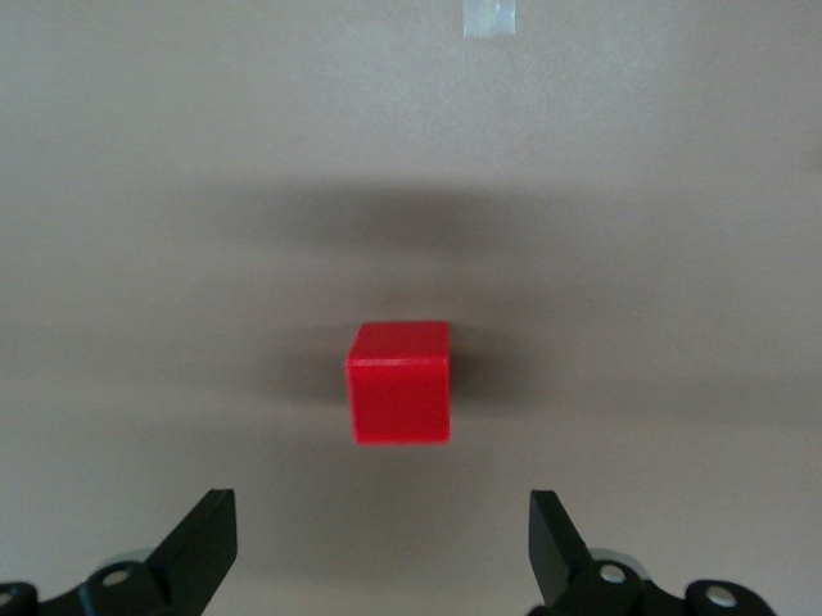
- From fingertips to the red block at pixel (x=398, y=359), what's the distance? Answer in a sentence.
- The red block at pixel (x=398, y=359) is located 82 mm from the end effector's fingertips.
